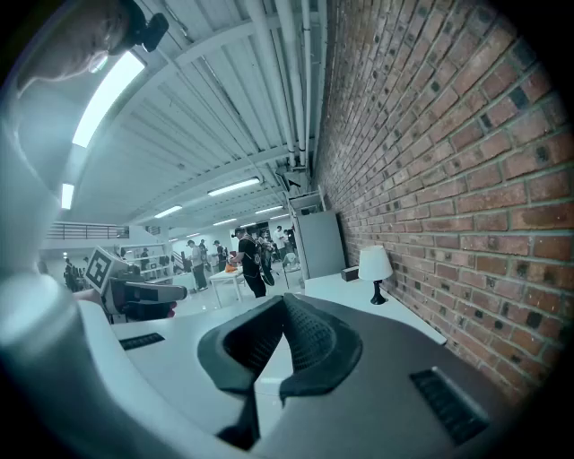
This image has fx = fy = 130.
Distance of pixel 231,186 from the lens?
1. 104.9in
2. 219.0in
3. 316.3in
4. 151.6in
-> 1
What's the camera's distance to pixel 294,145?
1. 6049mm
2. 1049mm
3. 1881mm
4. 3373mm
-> 3
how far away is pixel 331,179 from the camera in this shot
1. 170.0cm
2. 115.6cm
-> 1
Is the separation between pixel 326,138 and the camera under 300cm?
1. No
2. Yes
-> 2
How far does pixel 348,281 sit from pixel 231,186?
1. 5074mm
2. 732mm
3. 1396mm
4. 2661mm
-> 4
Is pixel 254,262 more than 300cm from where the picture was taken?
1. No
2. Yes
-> 1
